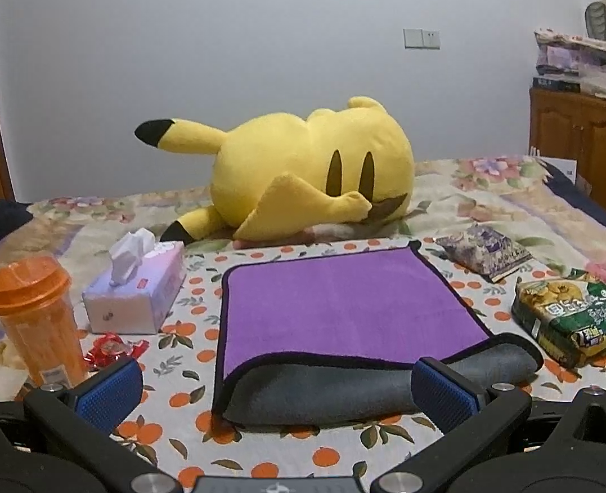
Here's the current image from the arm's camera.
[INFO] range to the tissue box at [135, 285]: 17.5 inches
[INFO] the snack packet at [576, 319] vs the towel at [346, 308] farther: the towel
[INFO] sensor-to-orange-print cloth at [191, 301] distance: 20.5 inches
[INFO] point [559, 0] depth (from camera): 61.4 inches
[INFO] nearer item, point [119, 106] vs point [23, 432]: point [23, 432]
